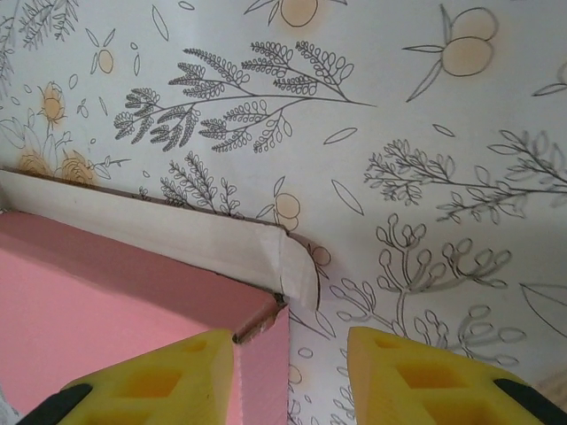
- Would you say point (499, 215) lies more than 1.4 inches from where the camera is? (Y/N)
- Y.
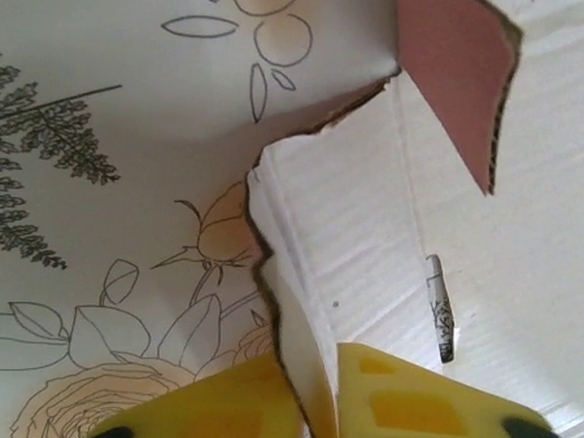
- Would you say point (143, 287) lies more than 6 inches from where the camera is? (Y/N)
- N.
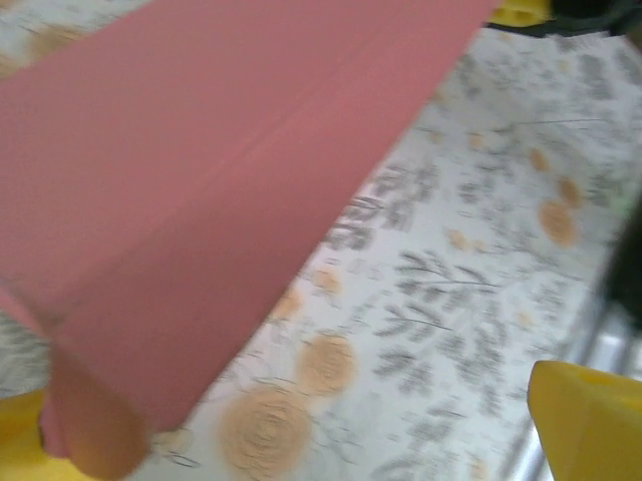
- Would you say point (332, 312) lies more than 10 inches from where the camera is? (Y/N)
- N.
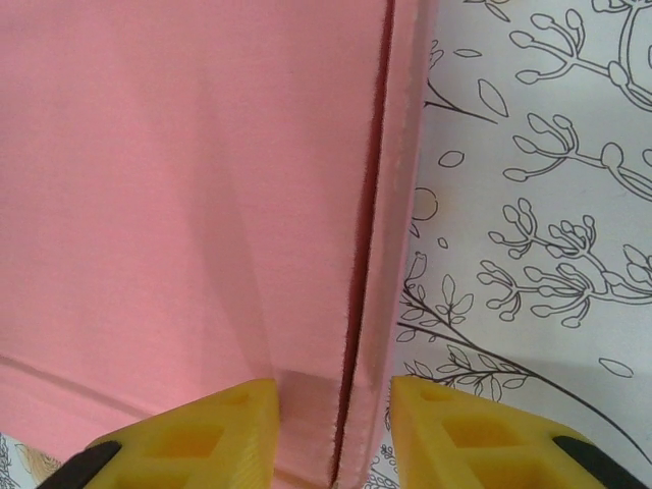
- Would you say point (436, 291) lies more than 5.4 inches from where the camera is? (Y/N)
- N.
